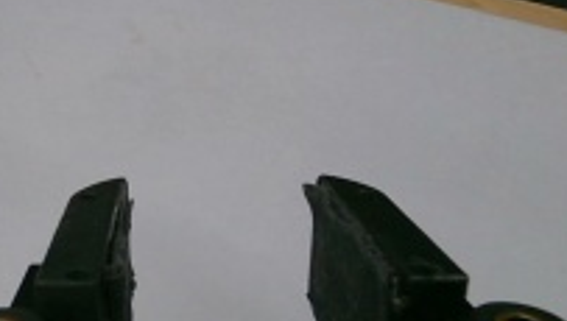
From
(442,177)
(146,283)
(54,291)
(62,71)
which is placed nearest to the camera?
(54,291)

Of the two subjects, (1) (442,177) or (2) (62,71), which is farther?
(2) (62,71)

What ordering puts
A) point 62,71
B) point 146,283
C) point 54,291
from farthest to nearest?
point 62,71
point 146,283
point 54,291

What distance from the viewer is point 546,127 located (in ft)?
1.187

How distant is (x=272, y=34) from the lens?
0.412 metres

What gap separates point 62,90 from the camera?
0.370 meters

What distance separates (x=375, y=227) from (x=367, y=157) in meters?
0.256

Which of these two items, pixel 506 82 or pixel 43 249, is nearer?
pixel 43 249

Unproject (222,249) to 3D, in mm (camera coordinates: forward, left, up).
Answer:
(294, 30, -44)

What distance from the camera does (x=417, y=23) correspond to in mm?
423

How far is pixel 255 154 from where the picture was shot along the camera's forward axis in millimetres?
338

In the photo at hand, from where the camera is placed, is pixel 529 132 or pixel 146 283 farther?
pixel 529 132

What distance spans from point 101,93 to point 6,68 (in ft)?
0.250

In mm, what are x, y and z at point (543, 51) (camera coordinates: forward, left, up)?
(407, -154, 66)

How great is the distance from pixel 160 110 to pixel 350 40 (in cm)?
13.3

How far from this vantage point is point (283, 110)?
36.3 cm

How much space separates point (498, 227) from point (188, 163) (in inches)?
6.20

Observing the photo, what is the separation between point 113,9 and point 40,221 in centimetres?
19.2

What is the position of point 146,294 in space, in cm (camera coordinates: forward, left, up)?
(27.5, 6.4, -6.3)

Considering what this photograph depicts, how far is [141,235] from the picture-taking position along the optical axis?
297 mm

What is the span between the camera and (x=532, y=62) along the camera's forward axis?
1.311 ft

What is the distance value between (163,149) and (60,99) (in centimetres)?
8.3

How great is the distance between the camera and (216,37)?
16.06 inches
